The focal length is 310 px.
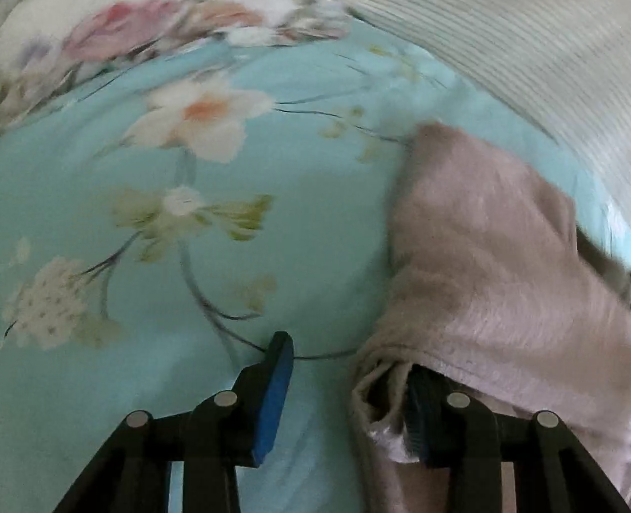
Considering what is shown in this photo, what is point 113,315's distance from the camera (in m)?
0.126

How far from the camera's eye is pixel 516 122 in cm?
27.6

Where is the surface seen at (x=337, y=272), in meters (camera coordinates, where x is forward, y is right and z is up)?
(0.166, 0.012, -0.009)

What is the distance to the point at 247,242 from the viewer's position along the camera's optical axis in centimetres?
16.5

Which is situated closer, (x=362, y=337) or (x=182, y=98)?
(x=362, y=337)

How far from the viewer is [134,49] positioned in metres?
0.179

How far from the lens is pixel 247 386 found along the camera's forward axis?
0.291 feet

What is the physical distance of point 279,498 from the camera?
0.102 m

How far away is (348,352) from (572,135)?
0.349 meters

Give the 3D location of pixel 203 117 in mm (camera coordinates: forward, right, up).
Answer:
(202, -85, 103)

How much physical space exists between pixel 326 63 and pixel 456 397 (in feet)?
0.976

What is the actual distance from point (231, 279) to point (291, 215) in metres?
0.052

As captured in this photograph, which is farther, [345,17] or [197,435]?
[345,17]

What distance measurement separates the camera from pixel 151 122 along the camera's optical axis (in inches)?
7.47

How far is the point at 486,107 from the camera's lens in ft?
0.928

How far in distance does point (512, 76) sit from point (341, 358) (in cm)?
33.4

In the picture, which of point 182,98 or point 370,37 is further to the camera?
point 370,37

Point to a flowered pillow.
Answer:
[159, 16]
